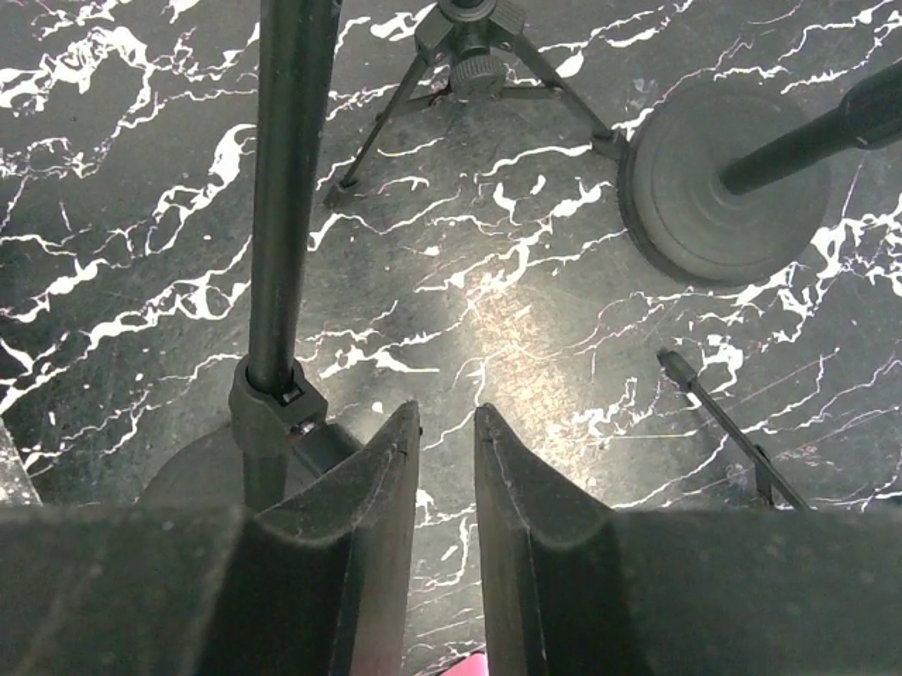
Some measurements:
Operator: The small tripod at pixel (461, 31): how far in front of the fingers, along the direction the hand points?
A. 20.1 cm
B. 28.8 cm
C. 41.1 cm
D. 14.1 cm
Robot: D. 14.1 cm
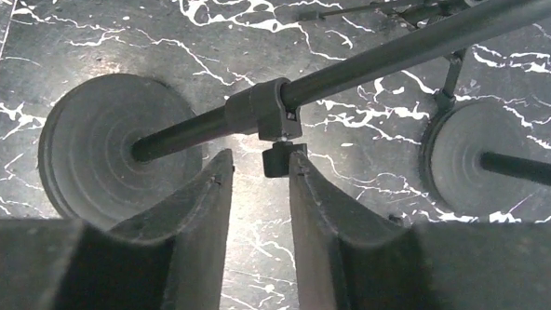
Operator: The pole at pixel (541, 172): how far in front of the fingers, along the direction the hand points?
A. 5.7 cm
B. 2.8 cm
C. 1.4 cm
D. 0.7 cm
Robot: A. 5.7 cm
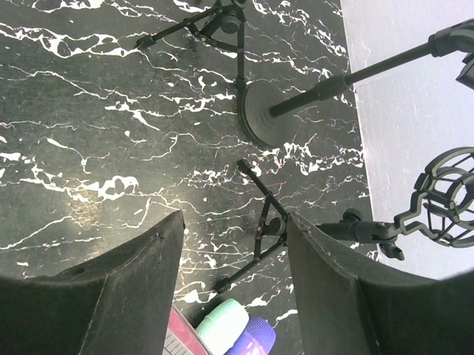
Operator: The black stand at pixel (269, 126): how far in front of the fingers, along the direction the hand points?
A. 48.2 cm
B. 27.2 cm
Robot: B. 27.2 cm
